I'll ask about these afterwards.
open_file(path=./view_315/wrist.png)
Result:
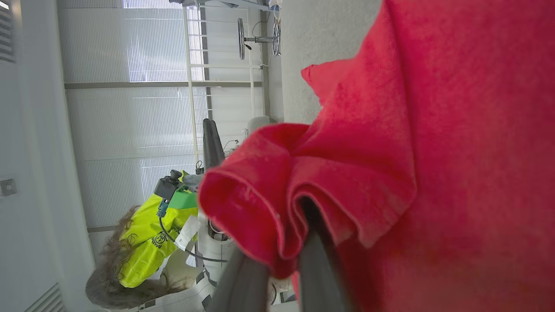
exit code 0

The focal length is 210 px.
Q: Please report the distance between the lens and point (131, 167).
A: 8.4 feet
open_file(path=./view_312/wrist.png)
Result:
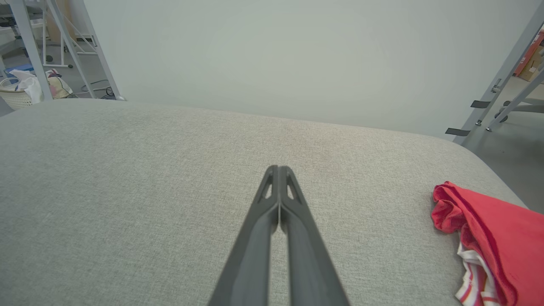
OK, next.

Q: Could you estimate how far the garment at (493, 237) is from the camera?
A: 0.7 feet
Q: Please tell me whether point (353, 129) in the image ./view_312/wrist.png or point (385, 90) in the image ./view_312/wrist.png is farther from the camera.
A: point (385, 90) in the image ./view_312/wrist.png
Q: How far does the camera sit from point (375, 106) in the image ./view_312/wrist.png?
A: 2.0 feet
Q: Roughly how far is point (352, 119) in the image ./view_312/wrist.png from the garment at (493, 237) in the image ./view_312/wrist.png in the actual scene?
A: 1.6 feet
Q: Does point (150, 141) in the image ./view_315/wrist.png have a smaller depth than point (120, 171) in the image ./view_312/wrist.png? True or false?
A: false
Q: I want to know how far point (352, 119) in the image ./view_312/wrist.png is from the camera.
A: 2.2 feet
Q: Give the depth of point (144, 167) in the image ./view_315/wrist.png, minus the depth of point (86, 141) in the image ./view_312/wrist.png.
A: 7.3 feet
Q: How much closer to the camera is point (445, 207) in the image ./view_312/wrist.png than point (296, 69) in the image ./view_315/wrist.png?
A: 0.5 feet
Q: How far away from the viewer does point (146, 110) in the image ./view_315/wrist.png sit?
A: 8.3 feet
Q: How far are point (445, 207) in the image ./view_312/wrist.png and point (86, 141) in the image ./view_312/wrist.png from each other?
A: 1.8 feet
